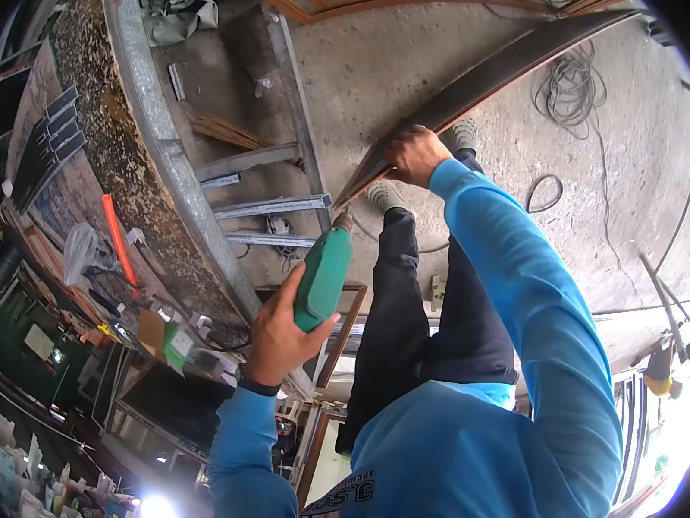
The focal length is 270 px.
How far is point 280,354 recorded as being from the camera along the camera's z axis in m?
0.33

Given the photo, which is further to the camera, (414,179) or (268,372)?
(414,179)

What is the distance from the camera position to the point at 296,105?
74.6 centimetres

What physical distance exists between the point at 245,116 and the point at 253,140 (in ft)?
0.38

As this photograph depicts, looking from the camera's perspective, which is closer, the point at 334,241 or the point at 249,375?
the point at 249,375

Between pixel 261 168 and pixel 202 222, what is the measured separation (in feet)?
2.72

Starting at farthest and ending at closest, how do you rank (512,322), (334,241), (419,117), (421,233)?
(421,233) → (419,117) → (334,241) → (512,322)

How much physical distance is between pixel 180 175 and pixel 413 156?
0.36 m

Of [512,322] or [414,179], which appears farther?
[414,179]

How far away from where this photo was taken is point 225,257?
430 mm

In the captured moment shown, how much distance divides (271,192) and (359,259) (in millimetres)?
555

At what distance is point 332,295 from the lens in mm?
360

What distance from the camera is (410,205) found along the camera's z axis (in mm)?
1064

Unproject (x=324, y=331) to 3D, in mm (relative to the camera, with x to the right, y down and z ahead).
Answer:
(-28, 100, 356)

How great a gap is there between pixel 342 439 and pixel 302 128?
915mm

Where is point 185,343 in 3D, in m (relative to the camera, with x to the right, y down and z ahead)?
(-0.431, 0.228, 0.600)

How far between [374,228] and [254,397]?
3.298 feet

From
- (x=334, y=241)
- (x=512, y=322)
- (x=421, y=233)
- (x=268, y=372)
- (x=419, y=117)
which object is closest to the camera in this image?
(x=512, y=322)

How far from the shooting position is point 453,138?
79.4 centimetres

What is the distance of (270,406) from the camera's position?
1.094 feet

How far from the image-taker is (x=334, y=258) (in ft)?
1.26

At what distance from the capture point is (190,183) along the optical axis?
1.109 ft

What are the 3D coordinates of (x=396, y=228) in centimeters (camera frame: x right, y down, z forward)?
(18.3, -10.8, 94.0)
